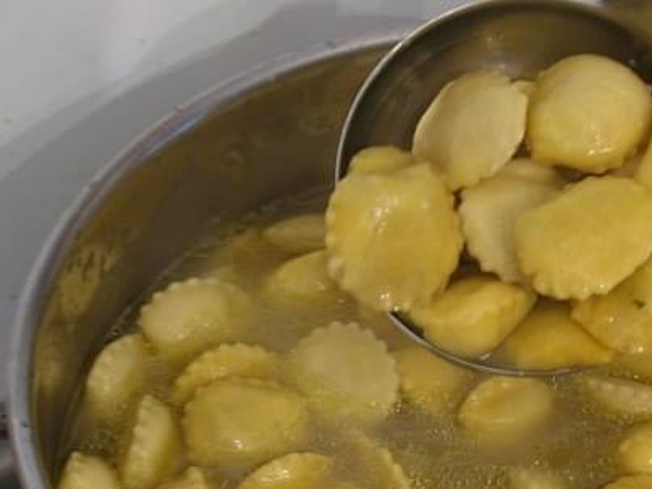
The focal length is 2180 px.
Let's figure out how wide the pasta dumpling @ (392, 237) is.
4.0 centimeters
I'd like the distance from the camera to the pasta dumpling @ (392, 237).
61.4 centimeters
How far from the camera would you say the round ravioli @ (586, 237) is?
59.7 centimeters
